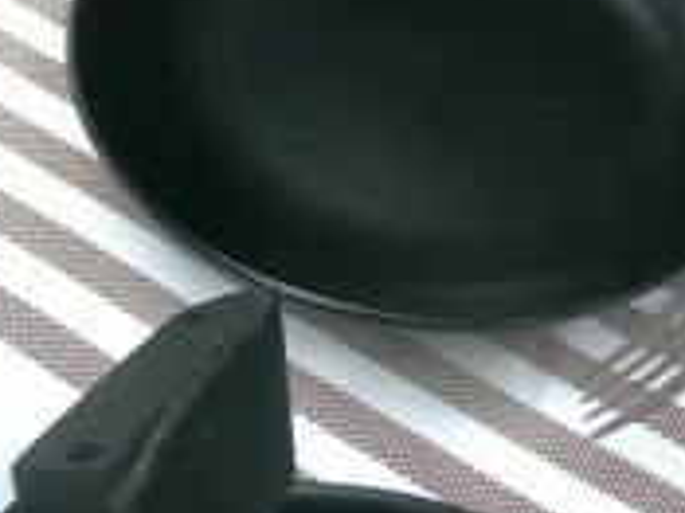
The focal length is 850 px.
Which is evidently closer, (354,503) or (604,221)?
(354,503)

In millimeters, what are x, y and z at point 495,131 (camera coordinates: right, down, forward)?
(48, -39, 263)

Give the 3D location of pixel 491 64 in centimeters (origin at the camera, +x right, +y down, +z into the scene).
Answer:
(5.0, -6.4, 28.0)

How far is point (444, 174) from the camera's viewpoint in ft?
0.831

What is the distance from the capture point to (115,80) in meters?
0.252

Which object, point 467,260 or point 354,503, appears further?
point 467,260

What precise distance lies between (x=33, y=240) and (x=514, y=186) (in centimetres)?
13.3

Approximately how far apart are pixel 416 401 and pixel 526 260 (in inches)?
1.94

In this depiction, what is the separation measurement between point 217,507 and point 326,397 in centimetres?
13.9

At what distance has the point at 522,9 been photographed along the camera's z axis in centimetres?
29.5

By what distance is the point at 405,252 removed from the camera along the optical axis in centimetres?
23.5

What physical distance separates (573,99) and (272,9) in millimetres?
103

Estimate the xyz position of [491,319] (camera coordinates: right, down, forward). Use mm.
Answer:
(36, 15, 203)

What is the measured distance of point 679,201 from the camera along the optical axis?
0.777ft

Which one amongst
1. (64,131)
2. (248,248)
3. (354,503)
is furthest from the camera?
(64,131)

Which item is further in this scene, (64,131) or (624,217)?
(64,131)

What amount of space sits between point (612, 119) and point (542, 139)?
2.6cm

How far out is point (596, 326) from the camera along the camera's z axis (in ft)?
0.764

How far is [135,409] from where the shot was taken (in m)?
0.076

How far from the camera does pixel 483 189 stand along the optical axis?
250mm

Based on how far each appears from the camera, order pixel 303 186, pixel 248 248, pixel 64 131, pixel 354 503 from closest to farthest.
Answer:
pixel 354 503, pixel 248 248, pixel 303 186, pixel 64 131

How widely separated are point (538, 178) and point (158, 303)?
113 mm

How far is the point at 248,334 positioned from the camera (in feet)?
0.297
